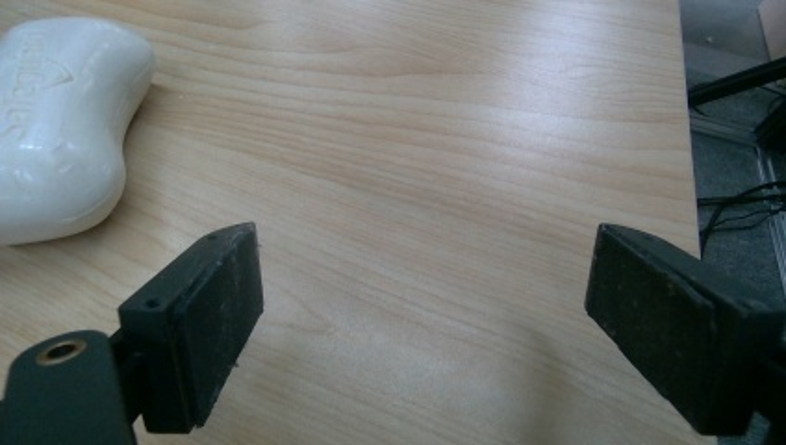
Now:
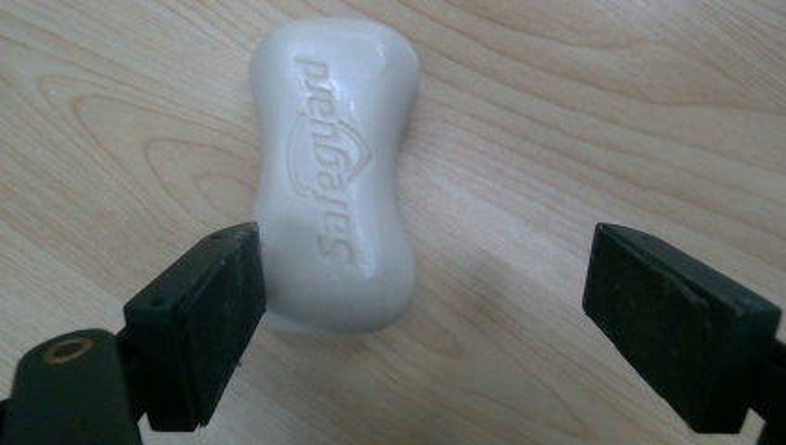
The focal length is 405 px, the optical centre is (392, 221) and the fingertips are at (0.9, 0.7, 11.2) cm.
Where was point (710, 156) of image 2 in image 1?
[425, 100]
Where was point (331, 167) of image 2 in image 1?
[28, 84]
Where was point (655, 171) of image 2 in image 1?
[380, 113]
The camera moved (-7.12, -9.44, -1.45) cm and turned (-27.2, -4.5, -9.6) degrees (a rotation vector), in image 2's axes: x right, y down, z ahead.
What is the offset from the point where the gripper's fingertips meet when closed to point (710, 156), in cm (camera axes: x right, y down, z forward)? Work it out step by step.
Same point in image 1: (425, 100)
Lens distortion: small
Without the rotation = (425, 100) rotated by (27.2, 4.5, 9.6) degrees = (520, -156)
Shift in y = -156 - 156 = -312 px
Pixels from centre = -156 - 221 = -377 px
Depth = (focal length · move down - pixels from centre · move ahead) / shift = (405 · (-9.44) - (-377) · (-1.45)) / (-312) = (-3823.2 - 546.65) / (-312) = -4369.85 / (-312) = 14.0 cm
Right of the camera ≈ 11.2 cm
Down from the camera ≈ -2.3 cm
From the fingertips = (right, down, depth) - fingertips = (11.2, -2.3, 14.0) - (0.9, 0.7, 11.2) = (10.3, -3.0, 2.8) cm
Between the fingers? no
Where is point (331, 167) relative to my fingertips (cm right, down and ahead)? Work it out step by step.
Same point in image 1: (28, 84)
Lens distortion: small
Without the rotation = (28, 84) rotated by (27.2, 4.5, 9.6) degrees = (9, -259)
Shift in y = -259 - 167 = -426 px
Pixels from centre = -259 - 221 = -480 px
Depth = (focal length · move down - pixels from centre · move ahead) / shift = (405 · (-9.44) - (-480) · (-1.45)) / (-426) = (-3823.2 - 696) / (-426) = -4519.2 / (-426) = 10.6 cm
Right of the camera = (x - centre x) · depth / focal length = (331 - 392) · 10.6 / 405 = -1.6 cm
Down from the camera = (y - centre y) · depth / focal length = (167 - 221) · 10.6 / 405 = -1.4 cm
From the fingertips = (right, down, depth) - fingertips = (-1.6, -1.4, 10.6) - (0.9, 0.7, 11.2) = (-2.5, -2.1, -0.6) cm
Between the fingers? no
